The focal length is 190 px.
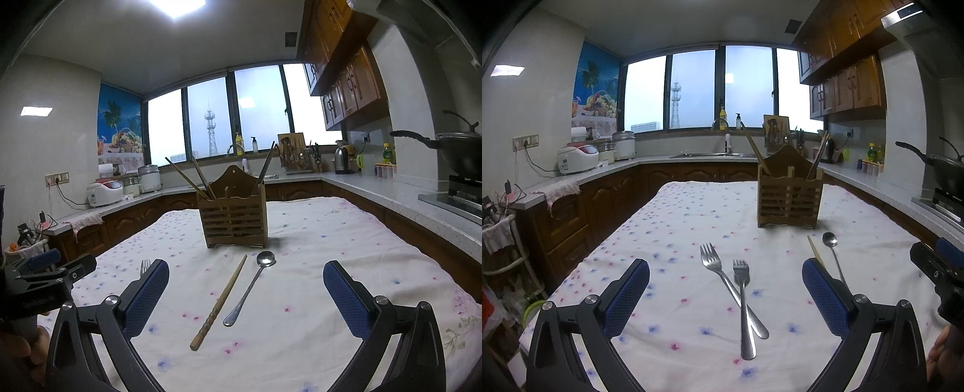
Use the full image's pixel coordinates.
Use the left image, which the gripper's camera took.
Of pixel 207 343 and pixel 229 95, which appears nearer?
pixel 207 343

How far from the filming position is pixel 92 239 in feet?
2.78

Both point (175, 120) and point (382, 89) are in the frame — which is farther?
point (175, 120)

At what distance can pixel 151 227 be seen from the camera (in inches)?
26.04

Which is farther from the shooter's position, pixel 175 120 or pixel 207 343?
pixel 175 120

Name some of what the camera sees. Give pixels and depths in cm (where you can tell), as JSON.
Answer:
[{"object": "stove", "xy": [459, 203]}, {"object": "table", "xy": [346, 241], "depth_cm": 35.5}, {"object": "steel spoon", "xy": [252, 287], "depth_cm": 26.7}, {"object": "wooden chopstick", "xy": [221, 301], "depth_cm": 23.6}, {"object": "wooden utensil holder", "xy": [233, 211], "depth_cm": 40.4}]

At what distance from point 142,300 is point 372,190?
769 mm

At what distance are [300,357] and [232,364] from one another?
6.8cm

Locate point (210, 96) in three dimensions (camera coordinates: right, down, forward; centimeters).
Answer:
(-43.6, -141.6, 206.3)

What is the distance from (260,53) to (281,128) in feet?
3.25

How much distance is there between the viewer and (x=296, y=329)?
0.17 m

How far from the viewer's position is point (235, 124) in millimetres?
2077

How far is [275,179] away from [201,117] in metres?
1.41

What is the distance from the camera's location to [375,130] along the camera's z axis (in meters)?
1.21

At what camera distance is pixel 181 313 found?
0.703 feet

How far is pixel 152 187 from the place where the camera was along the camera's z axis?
183.7 centimetres

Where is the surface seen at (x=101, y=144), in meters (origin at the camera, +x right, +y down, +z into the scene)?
(-1.560, -0.677, 1.500)

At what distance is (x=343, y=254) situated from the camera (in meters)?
0.31
